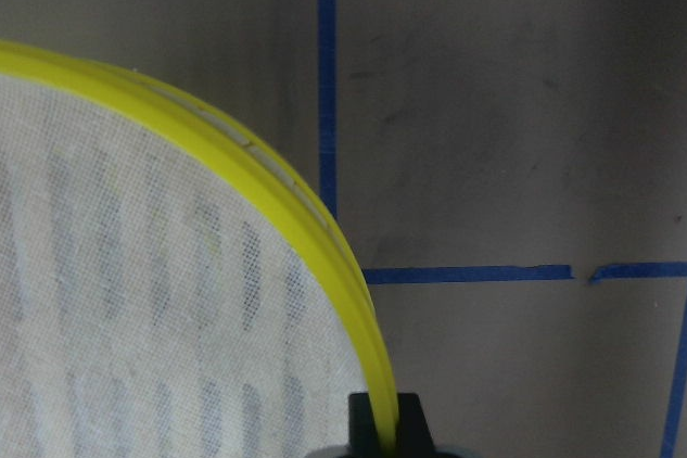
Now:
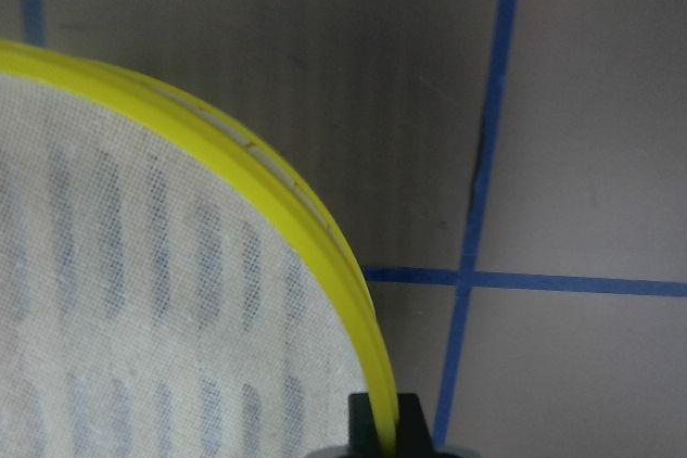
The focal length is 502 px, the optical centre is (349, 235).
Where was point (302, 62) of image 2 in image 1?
[552, 84]
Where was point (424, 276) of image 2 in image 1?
[661, 271]
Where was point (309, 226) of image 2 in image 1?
moved
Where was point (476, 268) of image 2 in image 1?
out of view
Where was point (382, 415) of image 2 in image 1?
moved
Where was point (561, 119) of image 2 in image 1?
out of view
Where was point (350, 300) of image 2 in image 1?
moved
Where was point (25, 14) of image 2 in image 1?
[319, 68]
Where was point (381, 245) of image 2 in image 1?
[621, 245]
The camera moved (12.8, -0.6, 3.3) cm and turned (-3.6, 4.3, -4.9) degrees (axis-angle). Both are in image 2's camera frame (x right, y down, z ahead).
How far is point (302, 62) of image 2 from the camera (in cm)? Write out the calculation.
Match in image 1: (552, 84)
Lens distortion: small
Without the rotation = (552, 84) rotated by (3.6, -4.3, 4.9) degrees = (526, 70)
Parallax in x = 526 - 302 = 224 px
Pixels from centre = 526 - 349 = 177 px
Depth = (focal length · move right - pixels from centre · move ahead) / parallax = (502 · 12.8 - 177 · 3.3) / 224 = (6425.6 - 584.1) / 224 = 5841.5 / 224 = 26.1 cm
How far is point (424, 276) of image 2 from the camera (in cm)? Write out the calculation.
Match in image 1: (661, 271)
Lens distortion: small
Without the rotation = (661, 271) rotated by (3.6, -4.3, 4.9) degrees = (607, 262)
Parallax in x = 607 - 424 = 183 px
Pixels from centre = 607 - 349 = 258 px
Depth = (focal length · move right - pixels from centre · move ahead) / parallax = (502 · 12.8 - 258 · 3.3) / 183 = (6425.6 - 851.4) / 183 = 5574.2 / 183 = 30.5 cm
